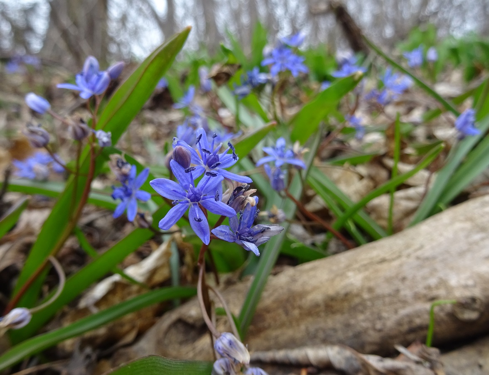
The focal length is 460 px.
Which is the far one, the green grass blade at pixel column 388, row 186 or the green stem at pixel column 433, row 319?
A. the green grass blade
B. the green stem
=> A
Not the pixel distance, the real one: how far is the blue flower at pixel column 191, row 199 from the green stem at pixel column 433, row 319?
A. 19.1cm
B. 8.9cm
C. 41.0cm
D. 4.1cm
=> B
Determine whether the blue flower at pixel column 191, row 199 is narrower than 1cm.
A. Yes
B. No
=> B
